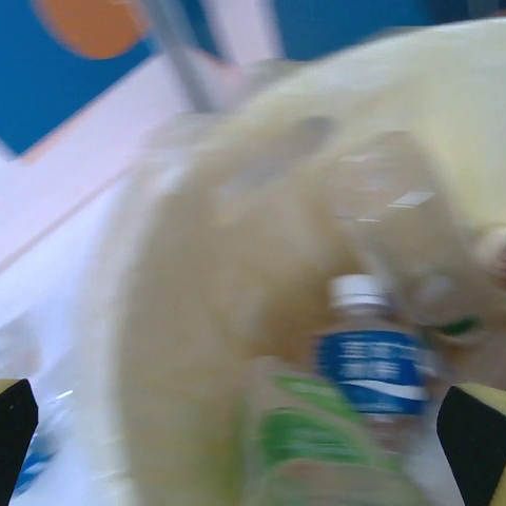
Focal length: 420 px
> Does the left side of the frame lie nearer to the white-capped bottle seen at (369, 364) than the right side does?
No
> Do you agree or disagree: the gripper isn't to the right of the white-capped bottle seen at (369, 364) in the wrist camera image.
Agree
